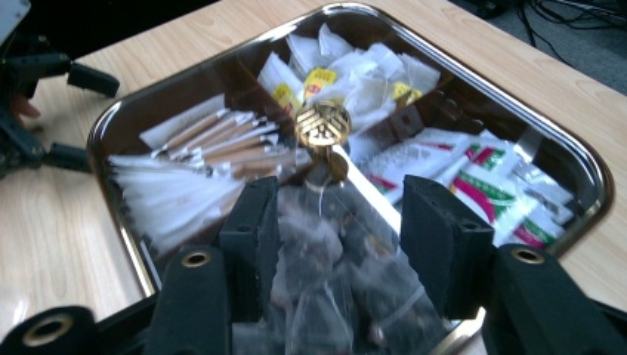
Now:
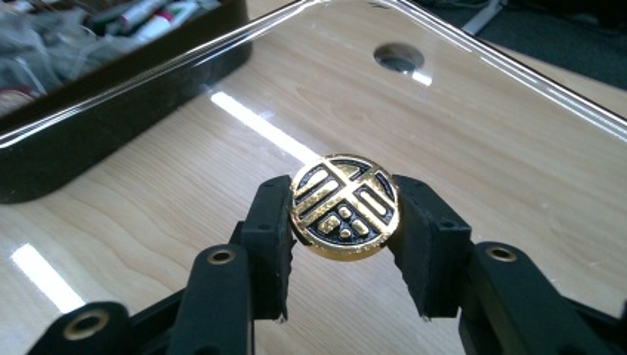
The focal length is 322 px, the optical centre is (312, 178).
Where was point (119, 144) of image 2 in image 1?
out of view
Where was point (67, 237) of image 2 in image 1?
out of view
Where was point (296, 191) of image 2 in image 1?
moved
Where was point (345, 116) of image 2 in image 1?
out of view
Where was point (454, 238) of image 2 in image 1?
on the gripper
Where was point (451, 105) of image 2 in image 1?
out of view
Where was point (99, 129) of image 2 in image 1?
out of view
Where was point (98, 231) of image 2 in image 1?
out of view
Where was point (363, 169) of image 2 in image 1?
moved
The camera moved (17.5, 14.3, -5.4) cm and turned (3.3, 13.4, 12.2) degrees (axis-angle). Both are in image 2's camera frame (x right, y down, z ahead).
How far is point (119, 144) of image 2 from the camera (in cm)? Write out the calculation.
In image 1: out of view, so can't triangulate
Estimated depth ≈ 23.7 cm
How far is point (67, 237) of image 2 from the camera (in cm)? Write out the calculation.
In image 1: out of view, so can't triangulate
Estimated depth ≈ 19.9 cm
